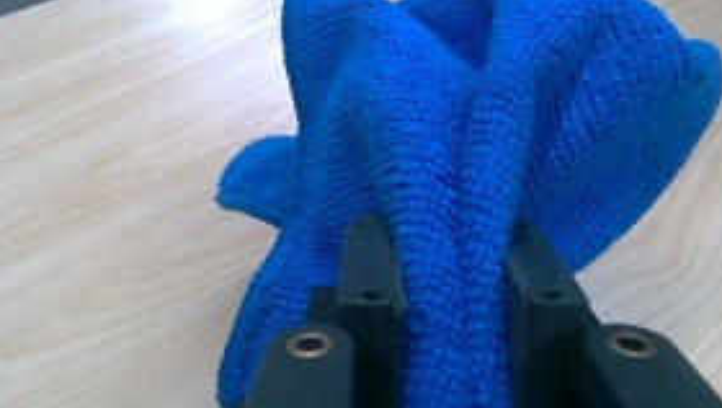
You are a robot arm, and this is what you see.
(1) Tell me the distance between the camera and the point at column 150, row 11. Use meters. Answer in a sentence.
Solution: The point at column 150, row 11 is at a depth of 0.355 m.
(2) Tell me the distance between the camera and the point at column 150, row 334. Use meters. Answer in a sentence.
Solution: The point at column 150, row 334 is at a depth of 0.202 m.
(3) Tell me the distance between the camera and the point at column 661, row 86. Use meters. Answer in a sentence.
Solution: The point at column 661, row 86 is at a depth of 0.102 m.
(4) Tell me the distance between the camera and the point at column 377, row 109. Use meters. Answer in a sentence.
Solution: The point at column 377, row 109 is at a depth of 0.105 m.
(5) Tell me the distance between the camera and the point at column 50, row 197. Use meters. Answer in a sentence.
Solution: The point at column 50, row 197 is at a depth of 0.250 m.
